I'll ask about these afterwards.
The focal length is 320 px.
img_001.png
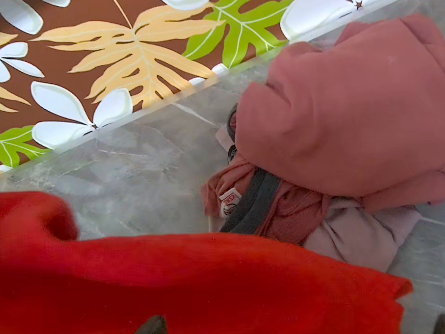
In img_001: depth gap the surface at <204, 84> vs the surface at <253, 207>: 234 millimeters
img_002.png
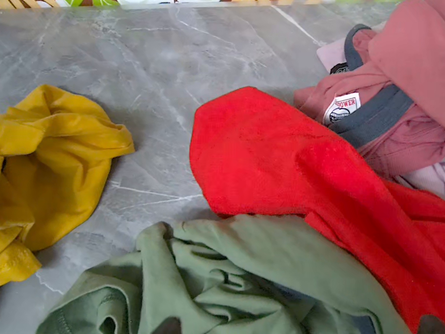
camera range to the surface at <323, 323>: 237 millimeters
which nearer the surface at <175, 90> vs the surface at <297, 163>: The surface at <297, 163>
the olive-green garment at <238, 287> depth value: 230 millimeters
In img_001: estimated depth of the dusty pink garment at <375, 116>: 251 millimeters
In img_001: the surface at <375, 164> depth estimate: 247 millimeters
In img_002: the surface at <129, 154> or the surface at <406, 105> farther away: The surface at <129, 154>
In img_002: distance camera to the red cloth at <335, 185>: 220 millimeters
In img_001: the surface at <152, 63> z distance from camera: 532 millimeters
